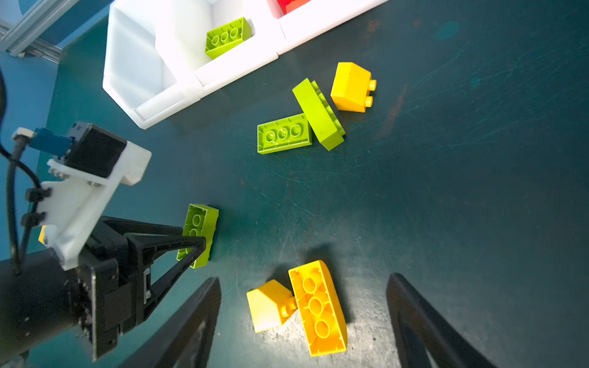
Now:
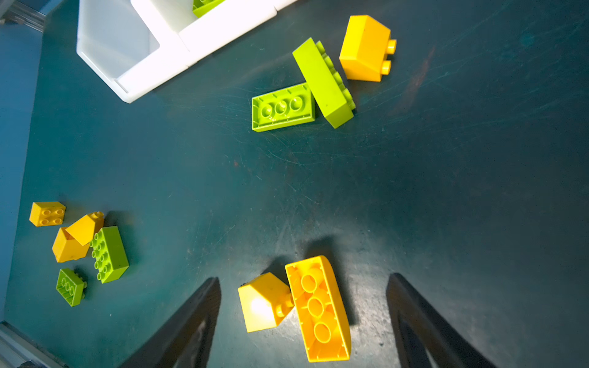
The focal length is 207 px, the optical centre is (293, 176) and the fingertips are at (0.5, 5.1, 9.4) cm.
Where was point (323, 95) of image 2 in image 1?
[318, 124]
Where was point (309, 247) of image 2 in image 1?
[308, 254]
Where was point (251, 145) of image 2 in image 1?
[256, 166]
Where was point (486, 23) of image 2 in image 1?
[445, 68]
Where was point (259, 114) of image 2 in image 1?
[263, 139]
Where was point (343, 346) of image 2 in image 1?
[340, 339]
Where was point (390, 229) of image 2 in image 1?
[378, 236]
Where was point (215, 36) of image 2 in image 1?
[226, 74]
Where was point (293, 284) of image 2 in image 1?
[295, 286]
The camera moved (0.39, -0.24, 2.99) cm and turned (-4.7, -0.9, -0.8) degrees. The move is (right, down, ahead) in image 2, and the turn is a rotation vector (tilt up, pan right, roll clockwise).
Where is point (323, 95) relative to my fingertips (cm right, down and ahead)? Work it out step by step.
Match in image 1: (318, 124)
Lens distortion: small, but non-square pixels can throw off triangulation
Depth by eye ≈ 16.3 cm
Right of the camera ≈ 2.4 cm
Down from the camera ≈ -5.9 cm
From the fingertips = (right, down, depth) - fingertips = (2.4, -5.9, 16.3) - (0.5, 5.1, 9.4) = (1.9, -11.0, 6.9) cm
Would the fingertips close on that exact spot? no
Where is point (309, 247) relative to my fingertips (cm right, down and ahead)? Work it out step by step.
Match in image 1: (308, 254)
Lens distortion: small
Corrected for the turn = (308, 254) rotated by (4.7, 0.9, 0.8) degrees = (310, 235)
Disparity in y = 235 - 247 = -12 px
Pixels from centre = 235 - 176 = 59 px
Depth = (focal length · move down - pixels from centre · move ahead) / disparity = (207 · (-0.24) - 59 · 2.99) / (-12) = (-49.68 - 176.41) / (-12) = -226.09 / (-12) = 18.8 cm
Right of the camera ≈ 1.4 cm
Down from the camera ≈ 6.0 cm
From the fingertips = (right, down, depth) - fingertips = (1.4, 6.0, 18.8) - (0.5, 5.1, 9.4) = (0.9, 0.9, 9.4) cm
Would the fingertips close on that exact spot? no
